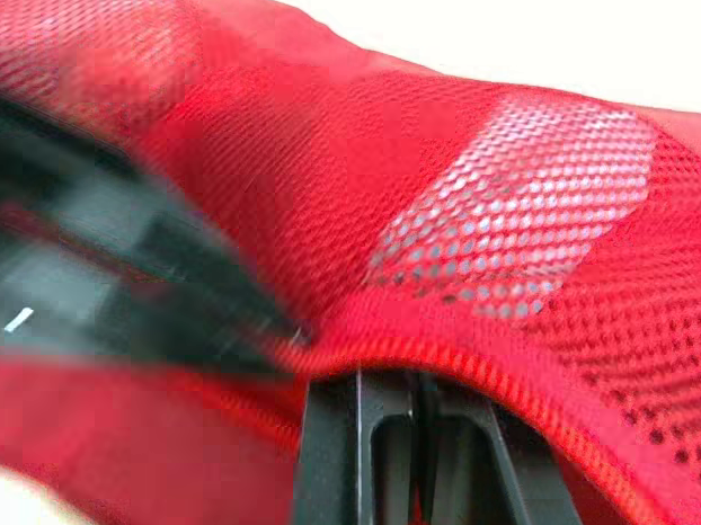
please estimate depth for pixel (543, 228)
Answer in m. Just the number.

0.093

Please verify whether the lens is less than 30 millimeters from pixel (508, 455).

no

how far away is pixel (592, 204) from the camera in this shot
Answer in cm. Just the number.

9.9

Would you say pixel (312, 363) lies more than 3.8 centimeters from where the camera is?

yes

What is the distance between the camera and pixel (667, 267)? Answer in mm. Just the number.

94

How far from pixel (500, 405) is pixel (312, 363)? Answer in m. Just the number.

0.028

